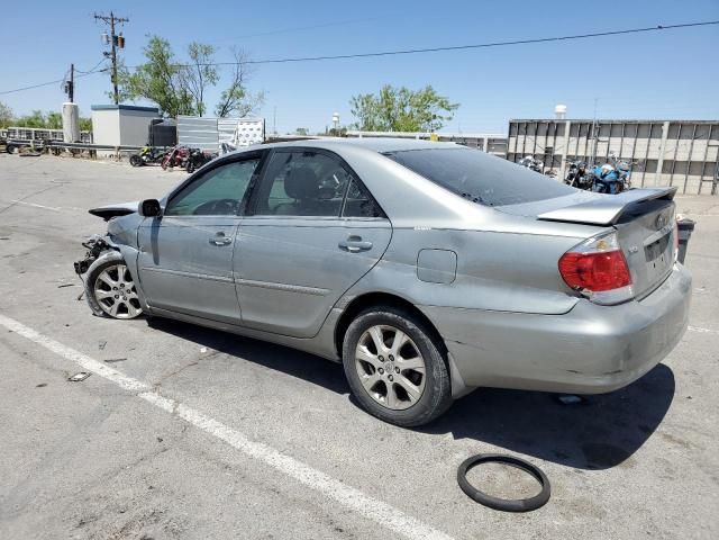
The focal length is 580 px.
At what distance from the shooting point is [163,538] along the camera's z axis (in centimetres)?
245

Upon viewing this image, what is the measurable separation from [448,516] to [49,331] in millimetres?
4077

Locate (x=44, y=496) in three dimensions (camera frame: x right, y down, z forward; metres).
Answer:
(-1.49, 1.07, 2.73)

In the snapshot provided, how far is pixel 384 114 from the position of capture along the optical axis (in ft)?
224

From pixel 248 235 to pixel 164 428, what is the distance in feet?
4.34

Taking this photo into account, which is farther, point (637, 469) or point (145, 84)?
point (145, 84)

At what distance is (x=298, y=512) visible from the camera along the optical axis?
2611 millimetres

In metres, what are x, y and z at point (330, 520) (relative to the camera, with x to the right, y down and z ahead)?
(-0.13, 1.11, 2.56)

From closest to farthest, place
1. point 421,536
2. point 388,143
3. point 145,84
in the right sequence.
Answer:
point 421,536 < point 388,143 < point 145,84

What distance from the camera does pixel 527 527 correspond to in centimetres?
251

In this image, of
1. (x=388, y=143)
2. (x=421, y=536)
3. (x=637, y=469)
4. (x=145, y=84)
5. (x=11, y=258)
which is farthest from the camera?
(x=145, y=84)

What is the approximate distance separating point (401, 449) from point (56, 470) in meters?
1.79

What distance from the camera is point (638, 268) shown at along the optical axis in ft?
9.63

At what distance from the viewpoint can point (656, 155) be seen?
64.3 ft

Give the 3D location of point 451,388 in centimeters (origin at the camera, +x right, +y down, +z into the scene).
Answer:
(50, 64, 313)

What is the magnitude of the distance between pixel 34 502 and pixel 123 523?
1.63 ft

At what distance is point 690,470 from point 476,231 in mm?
1624

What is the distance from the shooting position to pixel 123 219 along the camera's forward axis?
198 inches

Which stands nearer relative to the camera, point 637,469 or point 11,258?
point 637,469

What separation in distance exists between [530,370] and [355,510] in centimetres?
107

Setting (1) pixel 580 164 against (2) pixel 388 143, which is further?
(1) pixel 580 164

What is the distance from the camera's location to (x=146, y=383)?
158 inches

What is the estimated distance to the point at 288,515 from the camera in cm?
259
